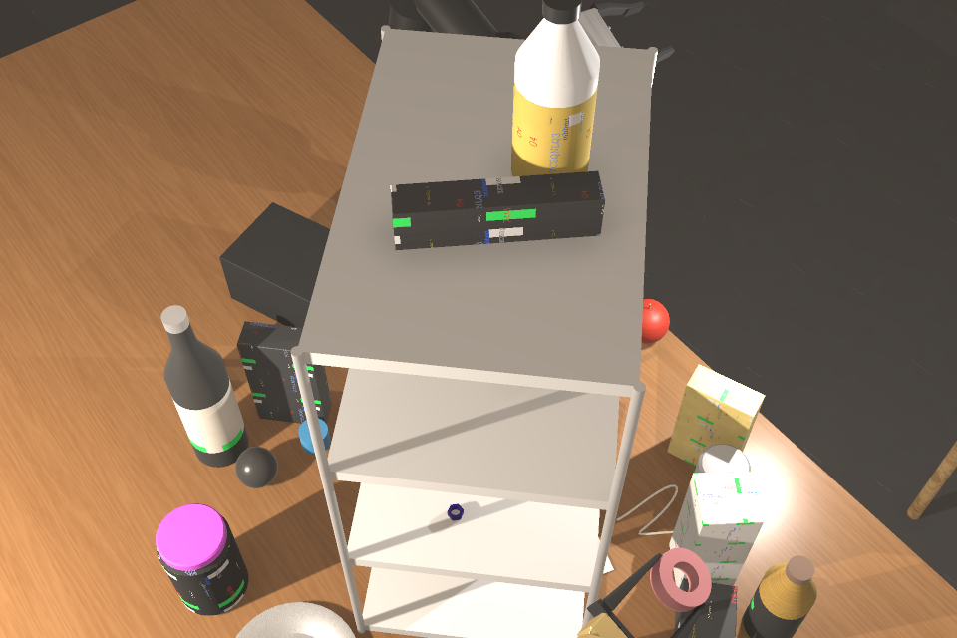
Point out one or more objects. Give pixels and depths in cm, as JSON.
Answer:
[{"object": "ball", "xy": [256, 467], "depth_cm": 143.3}]

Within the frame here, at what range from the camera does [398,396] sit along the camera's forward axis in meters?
1.074

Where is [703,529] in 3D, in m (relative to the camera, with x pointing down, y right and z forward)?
(0.243, 0.259, 1.236)

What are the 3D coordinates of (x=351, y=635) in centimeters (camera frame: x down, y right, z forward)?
(39.4, -15.8, 133.5)

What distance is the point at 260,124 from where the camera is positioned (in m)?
1.907

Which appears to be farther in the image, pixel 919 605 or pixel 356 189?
pixel 919 605

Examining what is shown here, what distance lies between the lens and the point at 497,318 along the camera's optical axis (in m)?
0.885

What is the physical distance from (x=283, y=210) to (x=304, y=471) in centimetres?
41.3

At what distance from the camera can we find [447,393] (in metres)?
1.077

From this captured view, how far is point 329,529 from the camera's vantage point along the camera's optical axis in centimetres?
143.6

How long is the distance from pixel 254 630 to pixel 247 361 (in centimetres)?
34.4

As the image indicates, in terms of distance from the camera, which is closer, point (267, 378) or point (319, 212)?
point (267, 378)

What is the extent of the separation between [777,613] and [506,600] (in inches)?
13.04

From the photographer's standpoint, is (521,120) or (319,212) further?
(319,212)

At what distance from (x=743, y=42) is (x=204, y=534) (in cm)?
259.7

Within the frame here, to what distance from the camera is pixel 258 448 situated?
145.4 cm

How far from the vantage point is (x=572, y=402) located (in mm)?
1070

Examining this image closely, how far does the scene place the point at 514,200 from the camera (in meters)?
0.902
